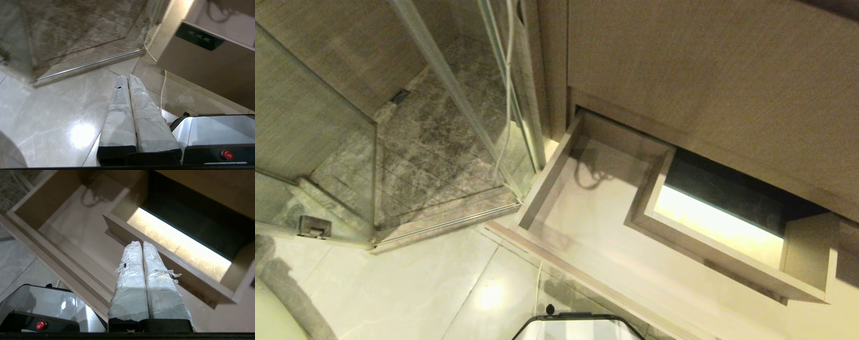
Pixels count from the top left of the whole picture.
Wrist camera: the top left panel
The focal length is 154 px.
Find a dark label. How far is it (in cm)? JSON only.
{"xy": [198, 39], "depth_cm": 35.5}
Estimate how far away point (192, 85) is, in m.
0.773
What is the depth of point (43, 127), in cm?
74.3
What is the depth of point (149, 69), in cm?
80.2
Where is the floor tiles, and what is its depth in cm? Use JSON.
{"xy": [45, 106], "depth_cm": 76.9}
